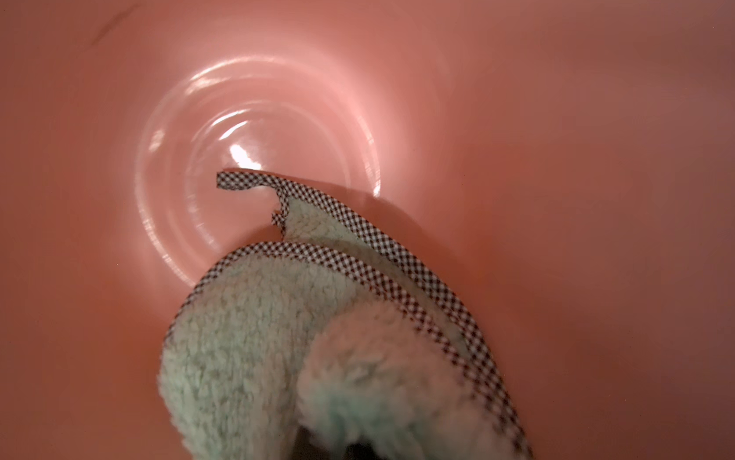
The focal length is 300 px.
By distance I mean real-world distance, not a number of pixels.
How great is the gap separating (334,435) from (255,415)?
35 millimetres

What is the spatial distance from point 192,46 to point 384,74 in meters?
0.060

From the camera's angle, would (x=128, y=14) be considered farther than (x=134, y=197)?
No

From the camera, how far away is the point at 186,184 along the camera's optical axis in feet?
0.340

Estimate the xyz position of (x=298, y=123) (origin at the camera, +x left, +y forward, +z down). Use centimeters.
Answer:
(2.5, 10.1, -3.5)

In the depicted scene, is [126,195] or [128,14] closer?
[128,14]

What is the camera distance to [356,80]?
92 millimetres

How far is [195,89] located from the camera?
0.094 meters

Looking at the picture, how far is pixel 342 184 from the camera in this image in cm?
10.5

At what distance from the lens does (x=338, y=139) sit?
0.335 feet

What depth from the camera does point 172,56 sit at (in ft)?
0.280

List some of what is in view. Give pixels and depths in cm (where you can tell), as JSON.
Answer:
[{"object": "pink bucket", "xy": [67, 188]}, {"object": "cloth", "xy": [248, 349], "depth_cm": 10.0}]

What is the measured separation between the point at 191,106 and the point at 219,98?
0.010 m

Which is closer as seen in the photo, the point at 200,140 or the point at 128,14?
the point at 128,14

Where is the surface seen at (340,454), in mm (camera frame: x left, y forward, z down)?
(7, 69, 48)

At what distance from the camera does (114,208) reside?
0.096 meters

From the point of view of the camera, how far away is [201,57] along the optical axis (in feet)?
0.293

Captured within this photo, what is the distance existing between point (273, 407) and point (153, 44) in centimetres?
10.8
